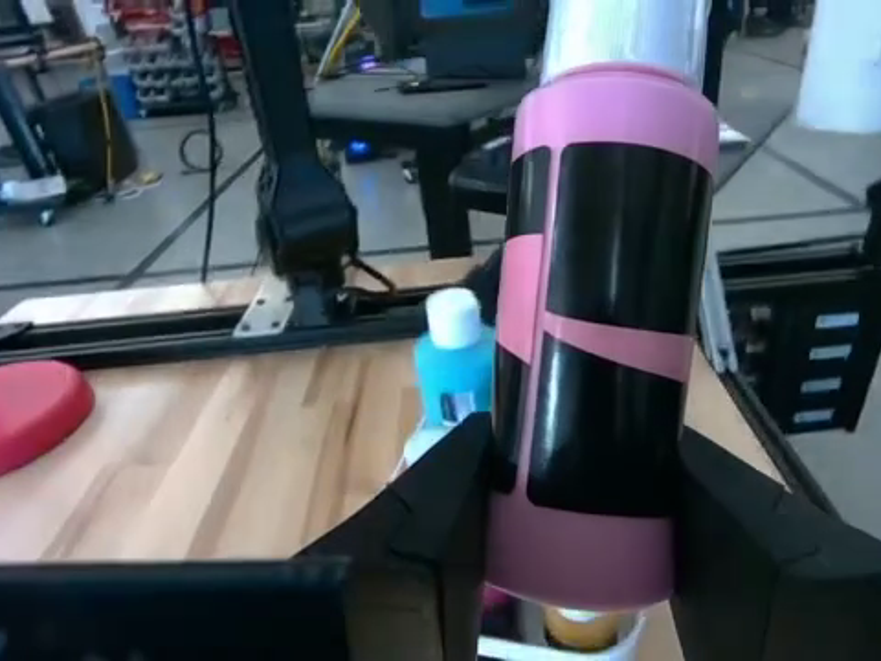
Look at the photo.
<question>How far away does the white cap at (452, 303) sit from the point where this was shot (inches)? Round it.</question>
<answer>12 in</answer>
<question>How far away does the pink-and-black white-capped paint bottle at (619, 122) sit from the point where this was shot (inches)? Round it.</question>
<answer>3 in</answer>
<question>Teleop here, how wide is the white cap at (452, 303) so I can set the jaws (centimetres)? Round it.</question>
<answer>3 cm</answer>
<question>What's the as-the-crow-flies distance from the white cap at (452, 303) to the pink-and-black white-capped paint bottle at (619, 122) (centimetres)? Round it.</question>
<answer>23 cm</answer>
